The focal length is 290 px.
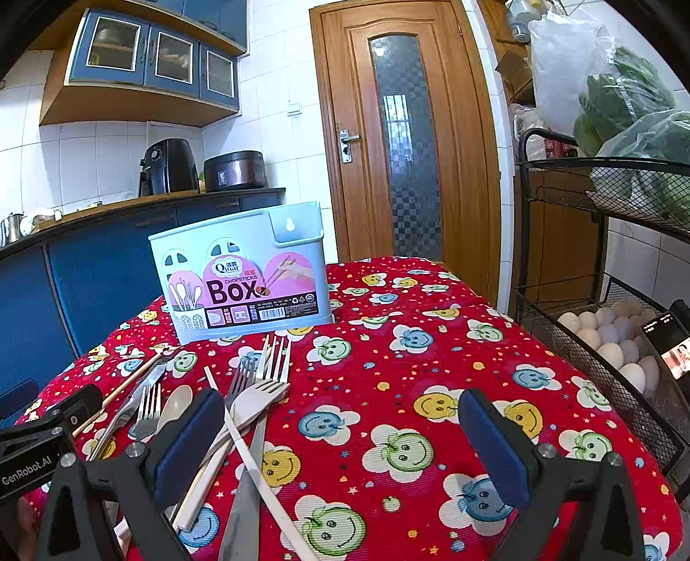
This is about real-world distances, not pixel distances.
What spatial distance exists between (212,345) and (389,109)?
55.93 inches

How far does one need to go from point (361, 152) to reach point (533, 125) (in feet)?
2.796

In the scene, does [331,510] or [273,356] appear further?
[273,356]

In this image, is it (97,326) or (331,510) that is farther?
(97,326)

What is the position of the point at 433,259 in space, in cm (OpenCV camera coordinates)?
(46.3, -11.6, 144.7)

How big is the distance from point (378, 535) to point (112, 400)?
253mm

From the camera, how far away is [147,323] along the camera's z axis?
392 millimetres

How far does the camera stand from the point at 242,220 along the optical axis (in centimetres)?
25.4

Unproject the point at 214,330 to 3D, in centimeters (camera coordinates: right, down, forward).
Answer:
(-14.2, 5.2, 28.3)

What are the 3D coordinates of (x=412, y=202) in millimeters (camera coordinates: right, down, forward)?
(344, -399, 1386)

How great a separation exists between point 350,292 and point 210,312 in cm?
20.8

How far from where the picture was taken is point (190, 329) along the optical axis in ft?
0.929

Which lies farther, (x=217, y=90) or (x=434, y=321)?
(x=217, y=90)

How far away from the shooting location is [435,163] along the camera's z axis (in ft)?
4.251

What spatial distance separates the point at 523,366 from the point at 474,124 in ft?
4.624

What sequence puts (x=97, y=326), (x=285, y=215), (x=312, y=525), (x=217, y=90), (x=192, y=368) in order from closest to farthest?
1. (x=312, y=525)
2. (x=192, y=368)
3. (x=285, y=215)
4. (x=97, y=326)
5. (x=217, y=90)

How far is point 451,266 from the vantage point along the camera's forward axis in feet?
4.663

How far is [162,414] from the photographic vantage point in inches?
6.62

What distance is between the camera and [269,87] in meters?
1.328

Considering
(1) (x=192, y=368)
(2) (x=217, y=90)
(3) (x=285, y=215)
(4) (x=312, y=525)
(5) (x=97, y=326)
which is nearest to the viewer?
(4) (x=312, y=525)

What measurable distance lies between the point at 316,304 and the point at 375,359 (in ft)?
0.310

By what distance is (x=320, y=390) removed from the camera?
19.8 cm

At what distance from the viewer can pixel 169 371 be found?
8.98 inches
